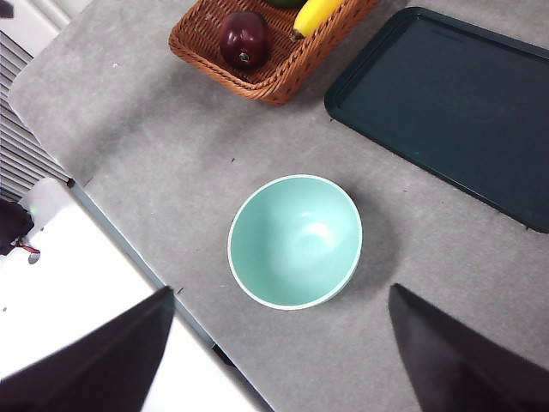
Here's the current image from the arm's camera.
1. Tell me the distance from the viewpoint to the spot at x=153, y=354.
10.6 cm
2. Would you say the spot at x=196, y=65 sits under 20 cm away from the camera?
No
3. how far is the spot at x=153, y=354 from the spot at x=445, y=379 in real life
7.4 cm
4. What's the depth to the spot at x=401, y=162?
38.2 cm
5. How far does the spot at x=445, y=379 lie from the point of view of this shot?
8.8 cm
